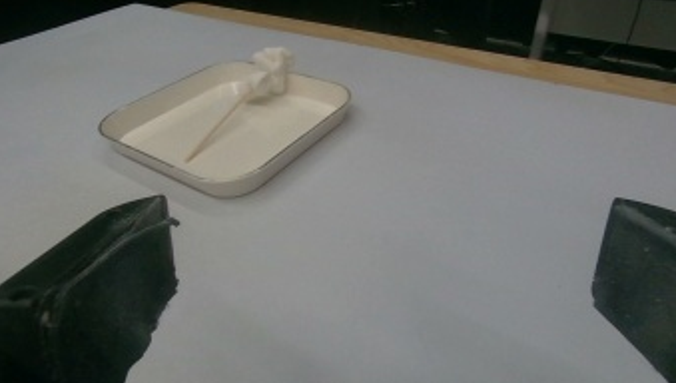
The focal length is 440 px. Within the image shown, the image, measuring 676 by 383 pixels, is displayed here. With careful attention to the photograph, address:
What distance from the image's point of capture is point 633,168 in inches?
10.93

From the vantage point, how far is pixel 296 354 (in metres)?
0.186

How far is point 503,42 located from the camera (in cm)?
172.3

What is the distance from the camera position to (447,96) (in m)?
0.368

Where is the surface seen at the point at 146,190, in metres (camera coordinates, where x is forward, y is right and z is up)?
(0.282, -0.125, 0.001)

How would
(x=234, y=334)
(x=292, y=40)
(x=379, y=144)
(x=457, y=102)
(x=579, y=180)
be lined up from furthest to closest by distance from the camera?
(x=292, y=40), (x=457, y=102), (x=379, y=144), (x=579, y=180), (x=234, y=334)

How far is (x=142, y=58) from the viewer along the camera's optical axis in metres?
0.472

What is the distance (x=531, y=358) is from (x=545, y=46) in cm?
173.0

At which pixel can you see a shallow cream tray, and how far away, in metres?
(130,120), 0.338 metres

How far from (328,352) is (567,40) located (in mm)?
1821

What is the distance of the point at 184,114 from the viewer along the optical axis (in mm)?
360

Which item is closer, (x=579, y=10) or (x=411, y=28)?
(x=579, y=10)

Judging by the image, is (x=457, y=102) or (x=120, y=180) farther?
(x=457, y=102)

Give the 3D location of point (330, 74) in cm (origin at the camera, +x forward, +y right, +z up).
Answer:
(41.6, -0.8, 11.2)

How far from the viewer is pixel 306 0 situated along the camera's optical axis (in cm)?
166.9

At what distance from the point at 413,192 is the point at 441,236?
0.133ft

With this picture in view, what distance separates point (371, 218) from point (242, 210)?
0.256 ft

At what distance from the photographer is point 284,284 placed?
0.216 m

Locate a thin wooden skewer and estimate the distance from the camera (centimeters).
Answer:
(216, 128), 33.1 centimeters
